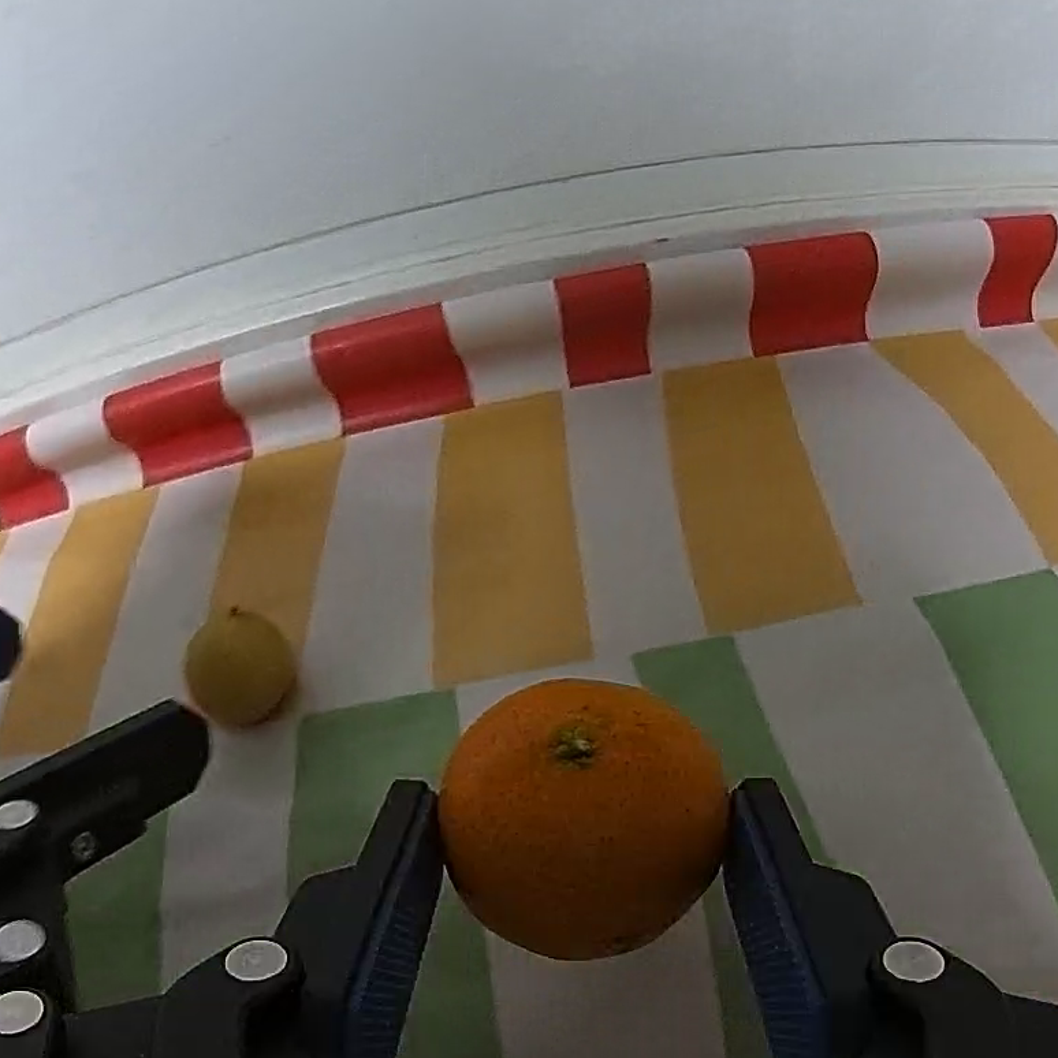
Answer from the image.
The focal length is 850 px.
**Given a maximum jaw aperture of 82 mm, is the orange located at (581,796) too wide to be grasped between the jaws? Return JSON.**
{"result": false}

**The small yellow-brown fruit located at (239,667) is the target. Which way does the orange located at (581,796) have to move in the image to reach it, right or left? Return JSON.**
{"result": "left"}

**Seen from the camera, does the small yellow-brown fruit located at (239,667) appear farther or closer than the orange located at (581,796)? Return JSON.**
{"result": "farther"}

